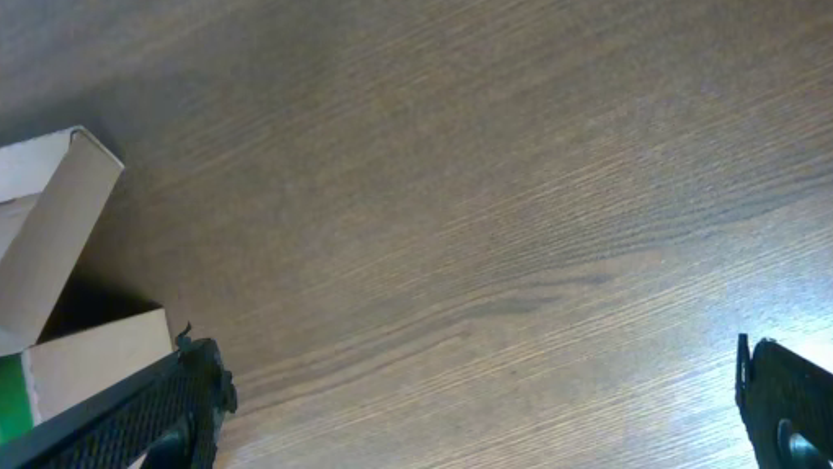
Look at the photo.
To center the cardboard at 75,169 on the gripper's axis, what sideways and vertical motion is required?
Left: 26.5 centimetres, down: 6.6 centimetres.

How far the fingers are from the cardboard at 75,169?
36.0 centimetres.

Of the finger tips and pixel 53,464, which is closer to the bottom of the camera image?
Pixel 53,464.

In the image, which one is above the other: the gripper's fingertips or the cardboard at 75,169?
The cardboard at 75,169.

